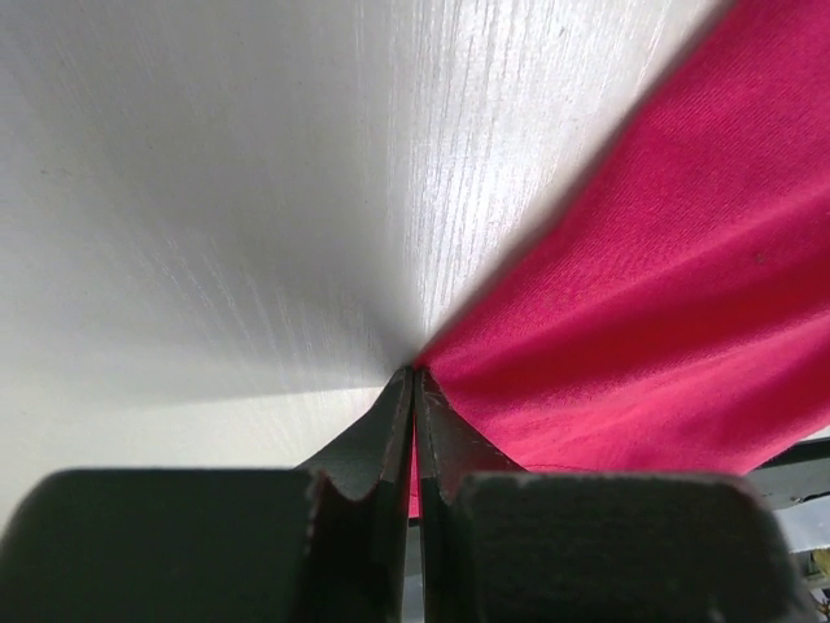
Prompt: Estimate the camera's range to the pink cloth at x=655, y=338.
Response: roughly 12.8 cm

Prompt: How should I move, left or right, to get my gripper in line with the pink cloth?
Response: right

